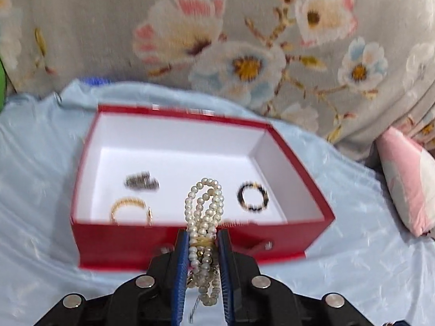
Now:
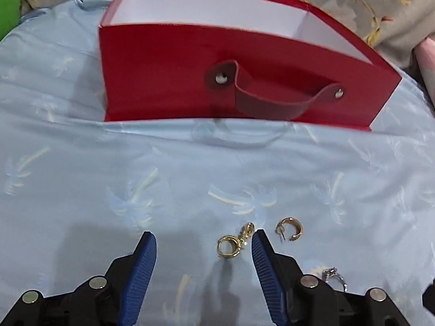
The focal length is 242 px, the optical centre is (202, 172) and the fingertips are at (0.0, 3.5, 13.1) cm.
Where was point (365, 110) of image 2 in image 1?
[298, 246]
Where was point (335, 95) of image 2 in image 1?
[265, 247]
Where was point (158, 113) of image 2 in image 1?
[120, 266]
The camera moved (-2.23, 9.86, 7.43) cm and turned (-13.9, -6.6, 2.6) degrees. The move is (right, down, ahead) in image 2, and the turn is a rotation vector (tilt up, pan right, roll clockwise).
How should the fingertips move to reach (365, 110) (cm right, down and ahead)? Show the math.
Match in image 1: (298, 246)
Lens distortion: too large to triangulate
Estimated depth ≈ 23.9 cm
Right of the camera ≈ 19.8 cm
Down from the camera ≈ -7.6 cm
Offset = (right, down, depth) - fingertips = (19.8, -7.6, 23.9) - (0.0, 3.5, 13.1) = (19.8, -11.1, 10.8) cm
Between the fingers? no
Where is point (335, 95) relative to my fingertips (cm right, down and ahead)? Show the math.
Match in image 1: (265, 247)
Lens distortion: too large to triangulate
Estimated depth ≈ 21.2 cm
Right of the camera ≈ 13.6 cm
Down from the camera ≈ -8.0 cm
Offset = (right, down, depth) - fingertips = (13.6, -8.0, 21.2) - (0.0, 3.5, 13.1) = (13.6, -11.5, 8.1) cm
Between the fingers? no
